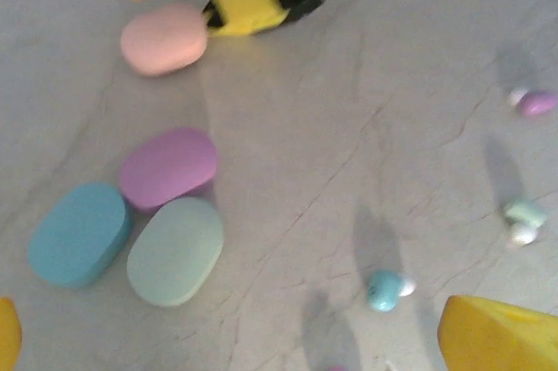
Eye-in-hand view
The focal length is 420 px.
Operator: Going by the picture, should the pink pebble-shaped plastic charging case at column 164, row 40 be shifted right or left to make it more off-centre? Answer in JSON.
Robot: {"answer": "left"}
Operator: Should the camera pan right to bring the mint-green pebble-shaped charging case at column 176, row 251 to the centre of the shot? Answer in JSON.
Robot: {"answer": "no"}
